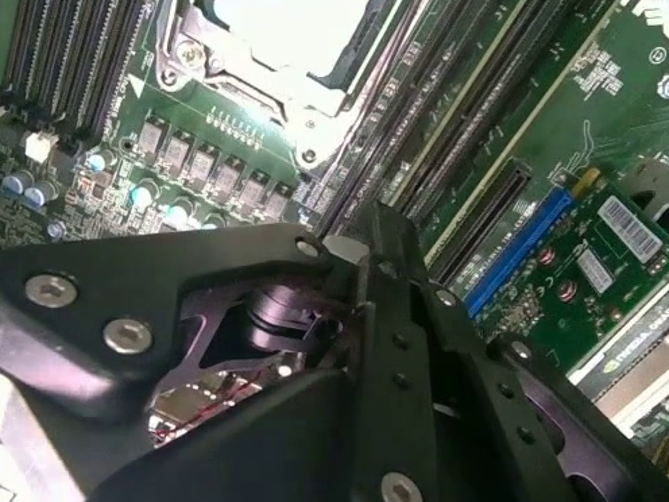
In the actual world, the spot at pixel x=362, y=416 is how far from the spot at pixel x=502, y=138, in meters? roughly 0.137 meters
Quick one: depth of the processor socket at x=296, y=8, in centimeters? The processor socket at x=296, y=8 sits about 16.9 centimeters away.
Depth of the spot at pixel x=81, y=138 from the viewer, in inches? Roughly 7.8 inches.
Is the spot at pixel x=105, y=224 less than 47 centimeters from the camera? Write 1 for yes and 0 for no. 1
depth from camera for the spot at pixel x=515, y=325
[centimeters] The depth is 18.0 centimeters.
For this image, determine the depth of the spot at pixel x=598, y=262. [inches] I'd say 6.1 inches.
